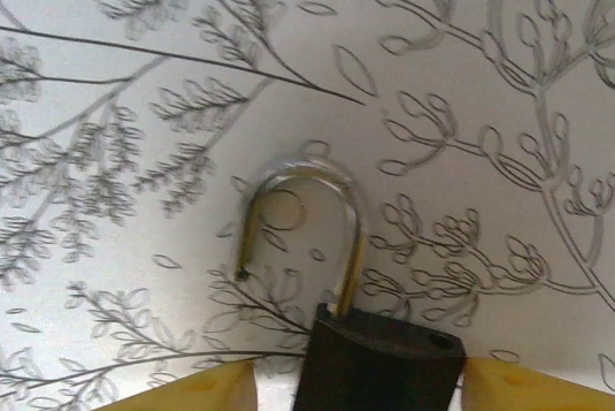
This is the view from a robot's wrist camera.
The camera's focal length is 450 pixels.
the padlock near 379,396 observed depth = 0.09 m
fingertip distance (the thin silvery shackle near 310,229) = 0.03 m
